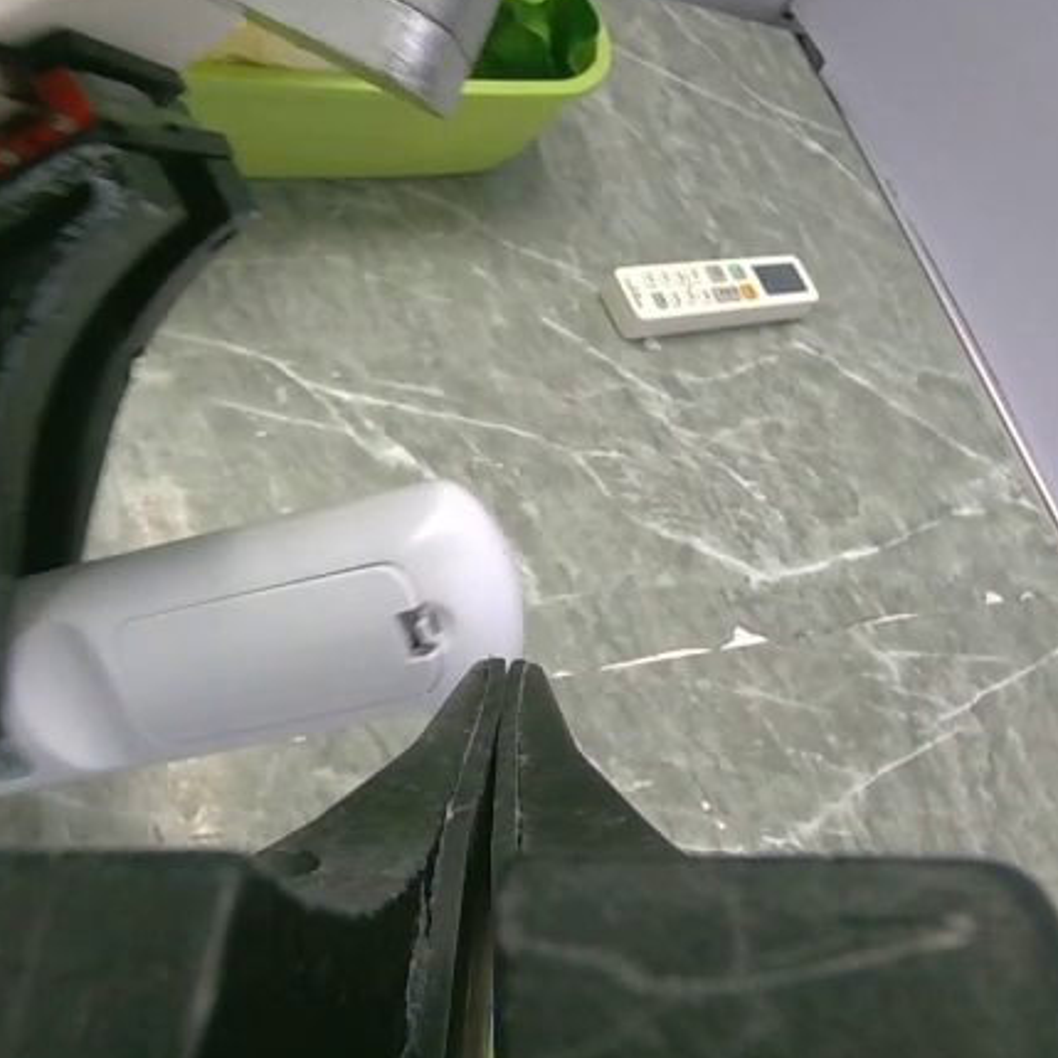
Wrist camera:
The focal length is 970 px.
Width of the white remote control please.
1.6 inches
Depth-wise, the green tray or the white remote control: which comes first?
The green tray
